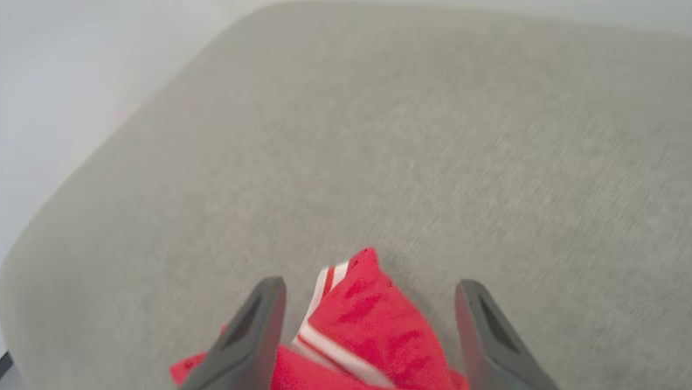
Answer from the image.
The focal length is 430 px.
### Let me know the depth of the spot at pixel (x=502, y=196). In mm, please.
255 millimeters.

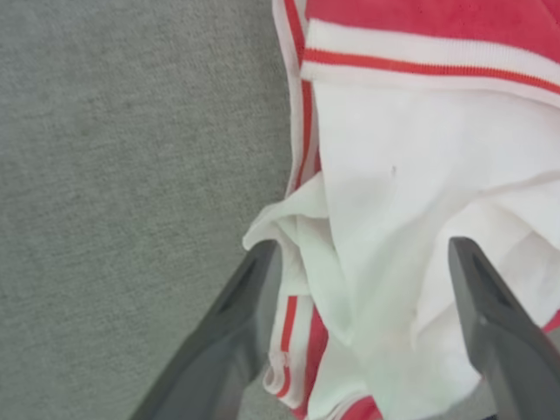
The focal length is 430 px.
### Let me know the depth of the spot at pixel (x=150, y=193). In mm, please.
183 millimeters.

